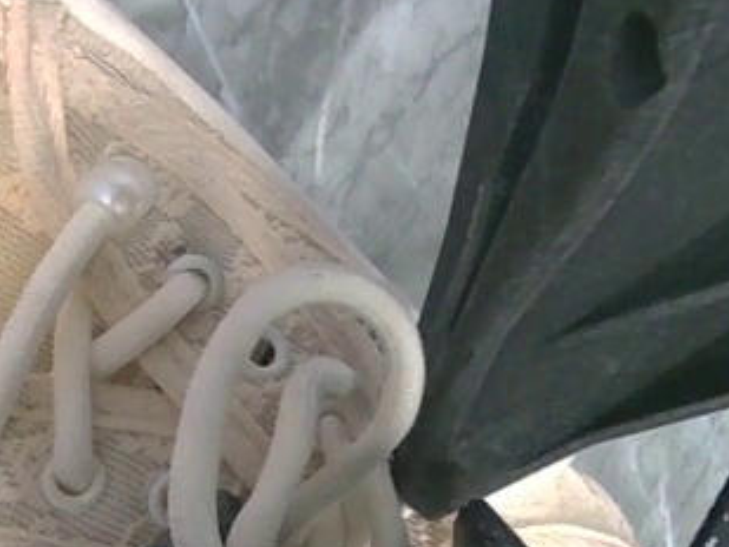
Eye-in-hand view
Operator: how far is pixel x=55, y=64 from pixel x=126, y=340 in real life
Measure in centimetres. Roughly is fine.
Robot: 4 centimetres
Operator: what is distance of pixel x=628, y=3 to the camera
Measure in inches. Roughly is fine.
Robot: 4 inches
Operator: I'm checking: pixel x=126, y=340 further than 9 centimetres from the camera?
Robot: yes
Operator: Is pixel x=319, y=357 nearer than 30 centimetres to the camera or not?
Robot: yes
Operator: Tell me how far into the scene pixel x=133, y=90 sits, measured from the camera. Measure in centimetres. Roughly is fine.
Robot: 15 centimetres
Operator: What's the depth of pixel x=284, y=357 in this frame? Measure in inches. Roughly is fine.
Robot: 6 inches
